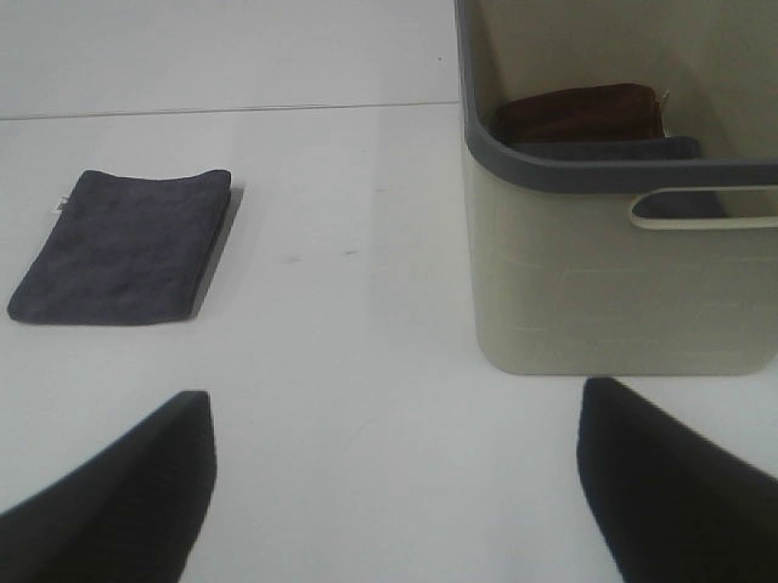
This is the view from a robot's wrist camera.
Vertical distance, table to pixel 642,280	120 mm
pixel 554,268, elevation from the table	131 mm
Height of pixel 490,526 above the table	0 mm
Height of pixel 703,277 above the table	122 mm
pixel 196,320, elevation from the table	0 mm
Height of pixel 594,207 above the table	182 mm
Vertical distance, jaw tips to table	287 mm
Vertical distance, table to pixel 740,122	90 mm
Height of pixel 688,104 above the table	43 mm
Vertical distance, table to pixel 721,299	101 mm
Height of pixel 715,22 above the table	120 mm
